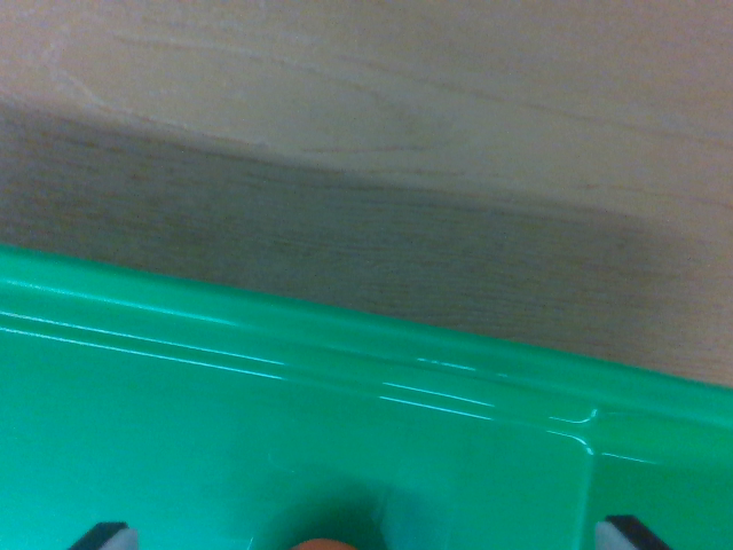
[request] Find the distance between the light wooden tabletop at pixel (378, 115) and the camera.
[A] 59 cm [B] 34 cm
[reply] B
[request] Tell me the distance from the camera to the green plastic bin at pixel (344, 378).
[A] 53 cm [B] 33 cm
[reply] B
[request] i need the depth for the surface at (277, 147)
[A] 11 cm [B] 34 cm [C] 19 cm
[reply] B
